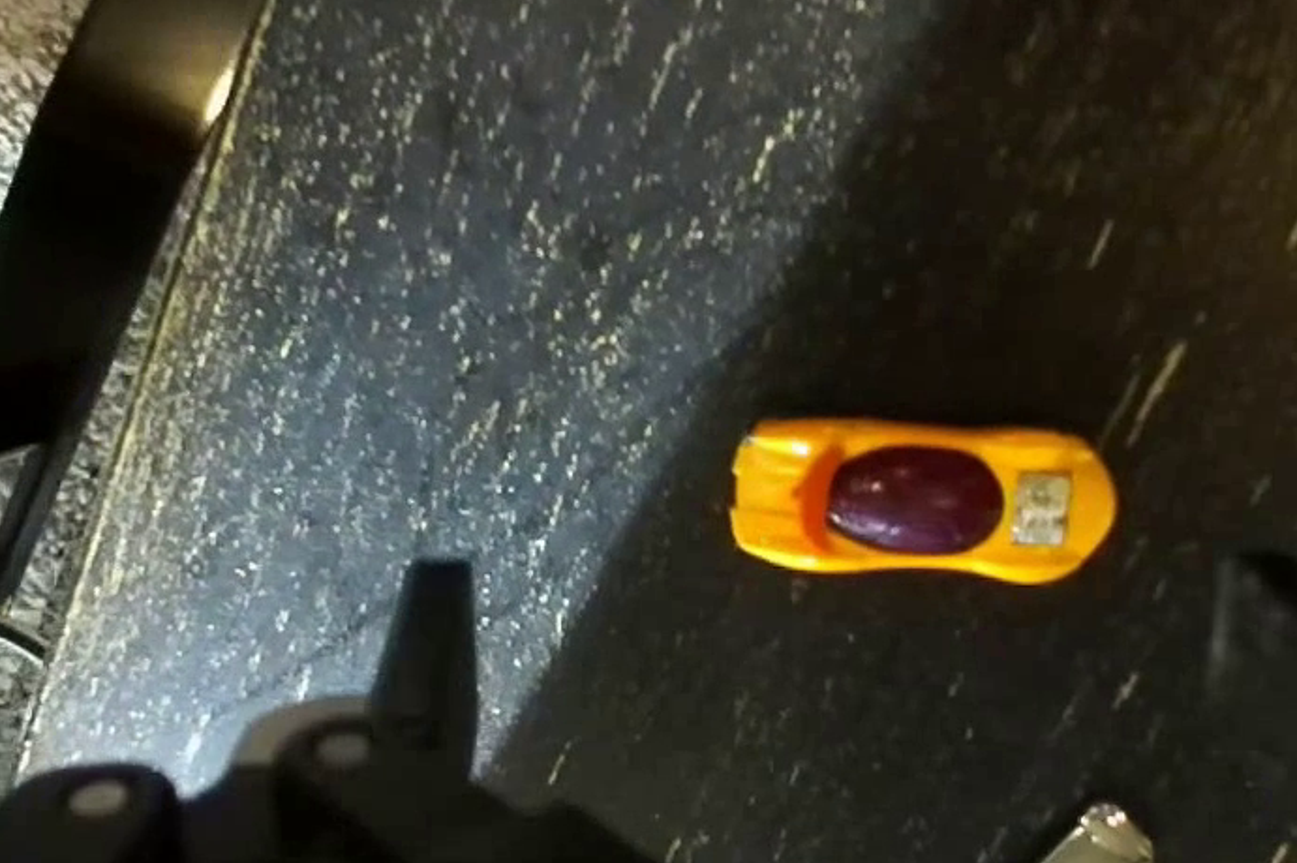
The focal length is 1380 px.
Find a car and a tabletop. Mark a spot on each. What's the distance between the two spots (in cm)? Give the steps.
Car: pixel (922, 501), depth ~ 26.0 cm
Tabletop: pixel (507, 134), depth ~ 28.0 cm
Offset across the image ~ 10.9 cm
Depth offset = 28.0 - 26.0 = 2.0 cm
Total distance = sqrt(offset across the image**2 + depth offset**2) = sqrt(10.9**2 + 2.0**2) = 11.1 cm
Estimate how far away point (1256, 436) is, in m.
0.273
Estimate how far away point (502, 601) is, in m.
0.302
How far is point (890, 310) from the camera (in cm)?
27.7
